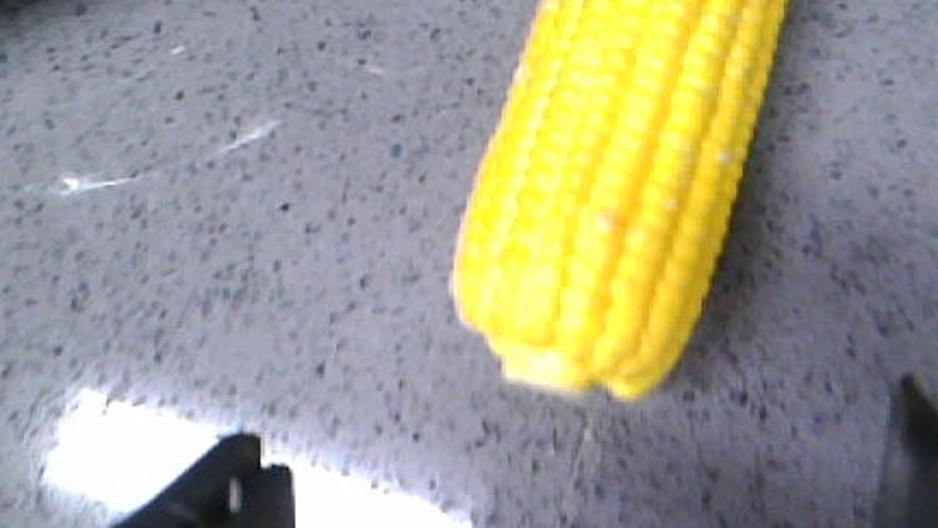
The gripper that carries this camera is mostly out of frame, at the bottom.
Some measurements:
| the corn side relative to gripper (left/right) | right |
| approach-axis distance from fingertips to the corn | 9.9 centimeters |
